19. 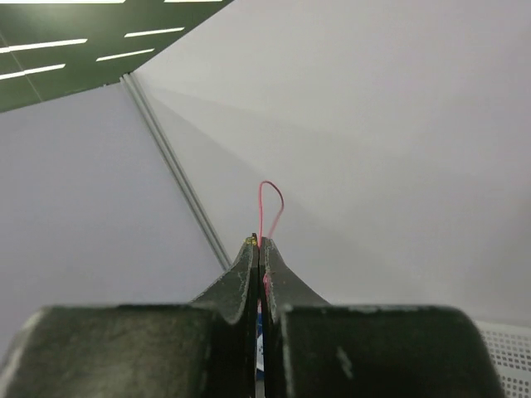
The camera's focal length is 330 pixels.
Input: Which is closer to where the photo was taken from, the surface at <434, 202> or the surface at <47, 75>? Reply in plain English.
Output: The surface at <434, 202> sits closer.
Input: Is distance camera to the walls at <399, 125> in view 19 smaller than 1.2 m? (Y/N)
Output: Y.
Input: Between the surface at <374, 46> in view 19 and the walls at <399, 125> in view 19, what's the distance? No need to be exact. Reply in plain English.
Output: My estimate is 0.16 m.
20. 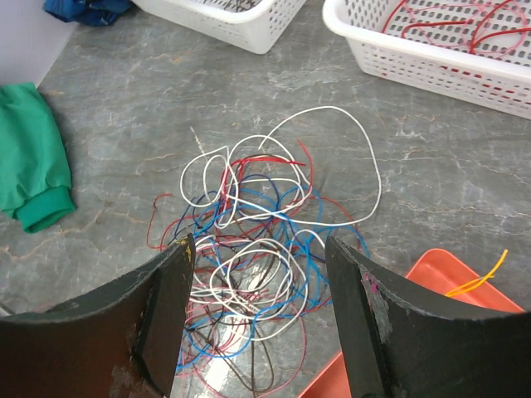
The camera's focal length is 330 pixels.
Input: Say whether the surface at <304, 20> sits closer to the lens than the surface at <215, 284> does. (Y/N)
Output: N.
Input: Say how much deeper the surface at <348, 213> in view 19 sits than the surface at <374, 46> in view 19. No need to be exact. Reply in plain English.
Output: Around 0.20 m deeper.
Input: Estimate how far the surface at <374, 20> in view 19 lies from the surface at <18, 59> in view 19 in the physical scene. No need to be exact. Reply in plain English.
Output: It comes to 2.16 m.
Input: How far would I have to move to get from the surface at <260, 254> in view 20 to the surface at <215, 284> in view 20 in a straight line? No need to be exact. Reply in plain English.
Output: It's about 0.06 m.
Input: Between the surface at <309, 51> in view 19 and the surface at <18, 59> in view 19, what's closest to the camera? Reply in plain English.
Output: The surface at <309, 51> in view 19 is in front.
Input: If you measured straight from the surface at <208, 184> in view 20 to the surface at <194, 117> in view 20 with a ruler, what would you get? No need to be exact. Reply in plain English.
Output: They're about 0.11 m apart.
